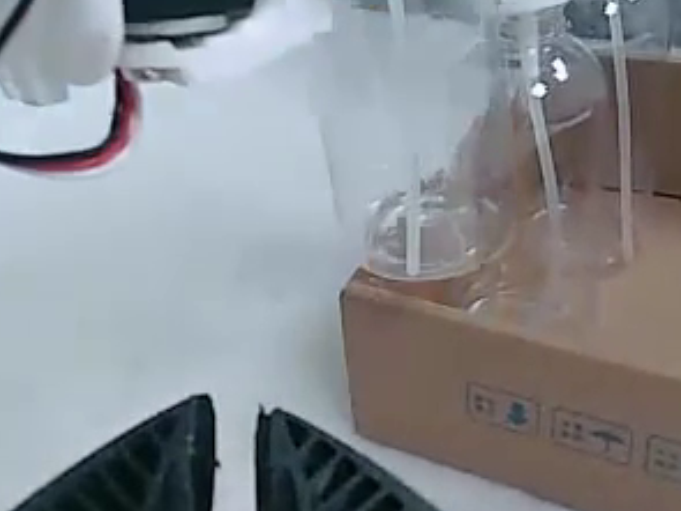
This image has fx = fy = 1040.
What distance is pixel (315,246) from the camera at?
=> Seen from the camera, pixel (315,246) lies at a depth of 0.397 m.
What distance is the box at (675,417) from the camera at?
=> Seen from the camera, the box at (675,417) lies at a depth of 0.229 m.
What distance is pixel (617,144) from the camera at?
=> Seen from the camera, pixel (617,144) lies at a depth of 0.333 m.
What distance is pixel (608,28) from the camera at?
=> Seen from the camera, pixel (608,28) lies at a depth of 0.303 m.
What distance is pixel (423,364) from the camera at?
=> Seen from the camera, pixel (423,364) lies at a depth of 0.260 m.
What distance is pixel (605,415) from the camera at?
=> Seen from the camera, pixel (605,415) lies at a depth of 0.238 m.
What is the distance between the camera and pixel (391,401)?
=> The distance between the camera and pixel (391,401) comes out to 0.274 m.
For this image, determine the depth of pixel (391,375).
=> The distance between the lens and pixel (391,375) is 0.268 m.
